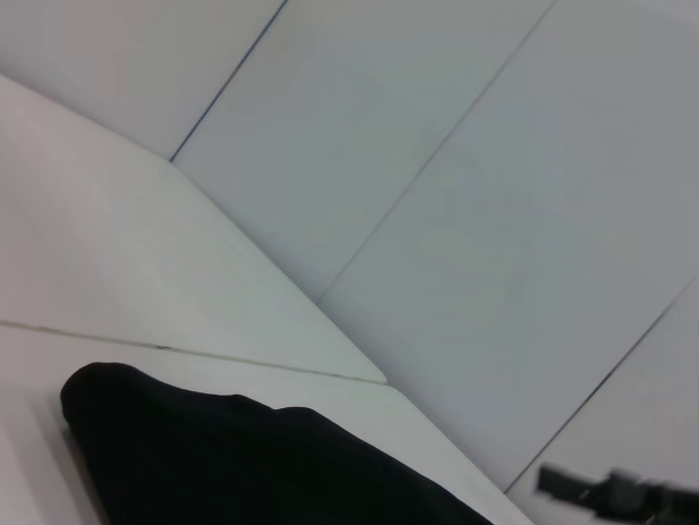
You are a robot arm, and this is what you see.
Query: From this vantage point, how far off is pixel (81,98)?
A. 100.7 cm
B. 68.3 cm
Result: A
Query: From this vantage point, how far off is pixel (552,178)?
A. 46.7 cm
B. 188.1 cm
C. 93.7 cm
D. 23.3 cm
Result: C
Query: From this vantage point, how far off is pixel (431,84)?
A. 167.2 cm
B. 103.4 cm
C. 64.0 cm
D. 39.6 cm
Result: B
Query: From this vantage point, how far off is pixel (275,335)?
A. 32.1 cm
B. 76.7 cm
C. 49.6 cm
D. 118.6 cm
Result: B
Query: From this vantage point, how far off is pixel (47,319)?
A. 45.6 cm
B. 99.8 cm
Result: A
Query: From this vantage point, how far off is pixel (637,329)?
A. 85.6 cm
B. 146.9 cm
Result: A
